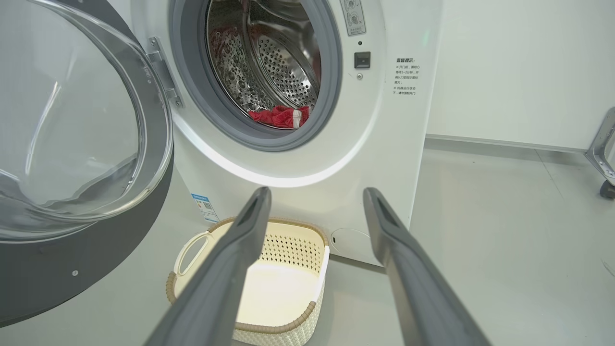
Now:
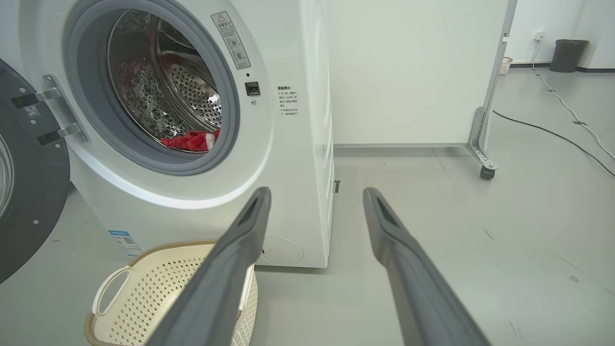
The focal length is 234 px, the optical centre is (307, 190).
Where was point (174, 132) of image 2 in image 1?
[256, 106]
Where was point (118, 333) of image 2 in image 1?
hidden
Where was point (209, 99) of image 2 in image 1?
[292, 73]
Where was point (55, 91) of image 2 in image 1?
[158, 54]
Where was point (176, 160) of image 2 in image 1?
[261, 134]
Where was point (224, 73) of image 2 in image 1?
[332, 40]
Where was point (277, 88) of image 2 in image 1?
[396, 60]
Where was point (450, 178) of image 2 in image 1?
[559, 190]
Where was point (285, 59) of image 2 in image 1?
[414, 25]
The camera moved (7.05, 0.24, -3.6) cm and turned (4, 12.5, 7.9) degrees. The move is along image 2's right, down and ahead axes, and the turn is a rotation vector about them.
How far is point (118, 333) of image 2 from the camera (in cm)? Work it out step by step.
Same point in image 1: hidden, so can't triangulate
Depth by eye ≈ 44.2 cm
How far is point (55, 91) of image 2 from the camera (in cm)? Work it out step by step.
Same point in image 1: (158, 54)
Lens distortion: too large to triangulate
Depth by eye ≈ 42.0 cm
